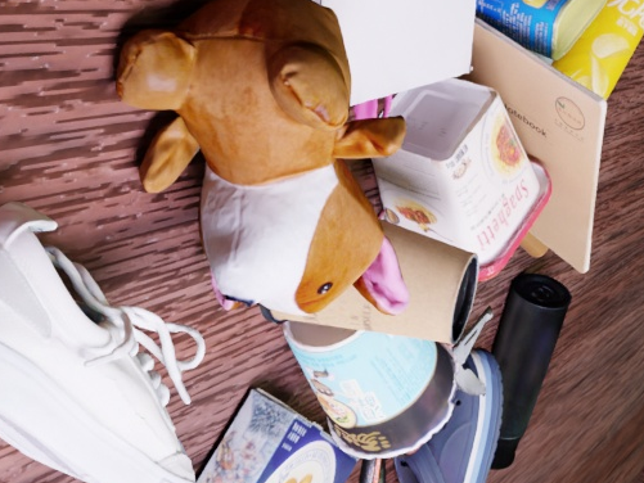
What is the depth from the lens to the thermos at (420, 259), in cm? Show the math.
Opposite edges: (268, 312), (457, 338)
Actual size parallel to the image plane ≈ 12.4 cm
Size in pixels = √((457 − 268)² + (338 − 312)²) = 191 px
Focal length ≈ 1180 px
Depth = focal length × actual size ÷ size in pixels = 1180 × 12.4 ÷ 191 = 76.6 cm
